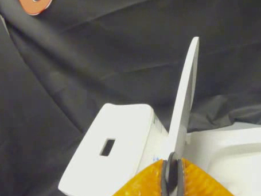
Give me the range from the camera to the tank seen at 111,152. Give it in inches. 18
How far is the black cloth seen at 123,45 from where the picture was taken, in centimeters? 96
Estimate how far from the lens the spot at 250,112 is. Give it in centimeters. 101
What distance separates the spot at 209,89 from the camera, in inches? 40
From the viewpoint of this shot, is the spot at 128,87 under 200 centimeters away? yes
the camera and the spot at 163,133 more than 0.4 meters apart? yes
